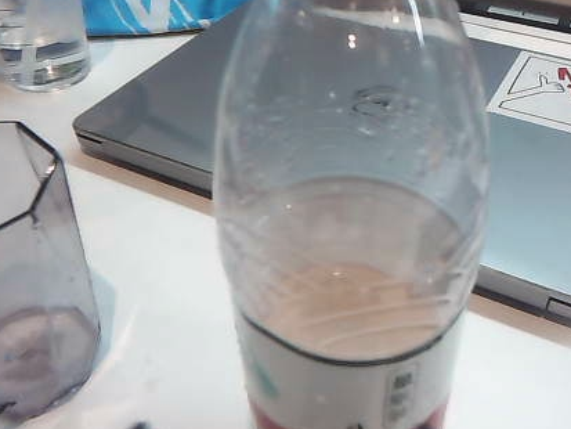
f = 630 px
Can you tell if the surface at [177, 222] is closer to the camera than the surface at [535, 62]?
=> yes
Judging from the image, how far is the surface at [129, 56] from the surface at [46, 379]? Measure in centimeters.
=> 30.6 centimeters
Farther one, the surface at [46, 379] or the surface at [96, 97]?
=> the surface at [96, 97]
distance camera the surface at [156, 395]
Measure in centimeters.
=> 28.0 centimeters
